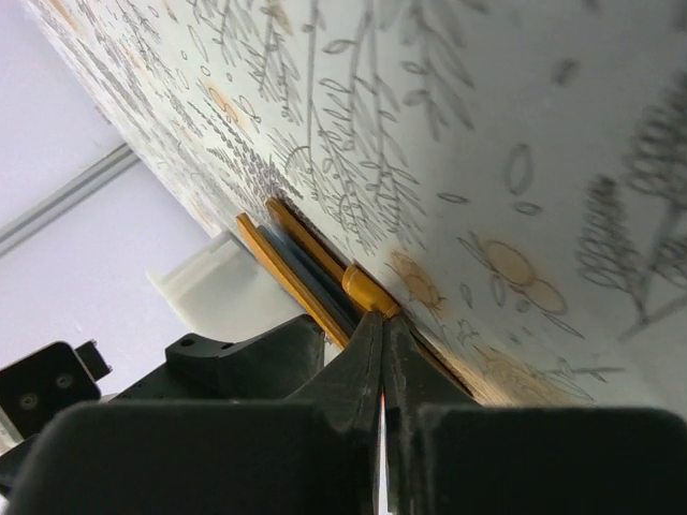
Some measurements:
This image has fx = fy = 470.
Depth reading at the surface at [618, 358] (cm)?
6.7 centimeters
Say the depth of the thin grey-blue strip at [298, 268]. Report lengths in cm.
19.4 centimeters
Measure the surface at [52, 158] to the thin grey-blue strip at [298, 268], straight line. Report lengths in cm.
74.1 centimeters
does the white box at [213, 284] sit closer to the lens than the surface at [541, 212] does
True or false?
false
What's the camera's distance to the surface at [52, 158] (cm)?
77.1 centimeters
